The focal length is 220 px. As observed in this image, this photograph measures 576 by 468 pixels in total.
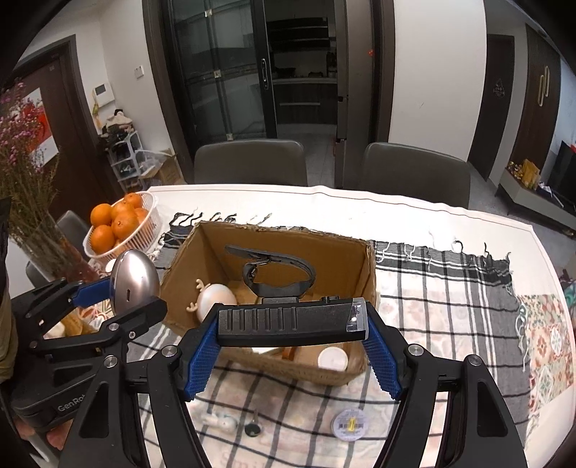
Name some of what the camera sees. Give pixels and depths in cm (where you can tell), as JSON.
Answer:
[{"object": "looped black strap", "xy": [284, 270]}, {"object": "white round cap", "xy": [333, 358], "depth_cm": 25.4}, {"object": "checked cloth", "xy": [432, 281], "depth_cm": 36.8}, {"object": "yellow label", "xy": [351, 424], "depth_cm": 21.6}, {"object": "small black key", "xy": [253, 427], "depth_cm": 22.9}]

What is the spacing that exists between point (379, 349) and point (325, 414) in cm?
24.6

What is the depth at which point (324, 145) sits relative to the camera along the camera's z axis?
2.504 metres

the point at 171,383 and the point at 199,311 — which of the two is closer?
the point at 171,383

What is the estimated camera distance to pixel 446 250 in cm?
41.3

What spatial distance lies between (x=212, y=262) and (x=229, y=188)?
0.358m

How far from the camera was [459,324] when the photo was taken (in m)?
0.299

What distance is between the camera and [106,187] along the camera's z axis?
1.364 metres

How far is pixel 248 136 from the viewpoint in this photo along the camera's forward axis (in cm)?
145.2

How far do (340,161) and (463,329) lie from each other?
158.2 centimetres

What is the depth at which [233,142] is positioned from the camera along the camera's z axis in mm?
609

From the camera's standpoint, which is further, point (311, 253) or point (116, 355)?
point (311, 253)

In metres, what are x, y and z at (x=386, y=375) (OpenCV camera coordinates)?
(0.038, 0.051, 0.073)

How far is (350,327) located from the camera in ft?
0.316

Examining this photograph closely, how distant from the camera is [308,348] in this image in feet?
1.006

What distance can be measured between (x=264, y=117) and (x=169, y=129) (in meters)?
0.770

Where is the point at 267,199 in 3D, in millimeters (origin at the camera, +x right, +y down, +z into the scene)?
(-63, -128, 575)
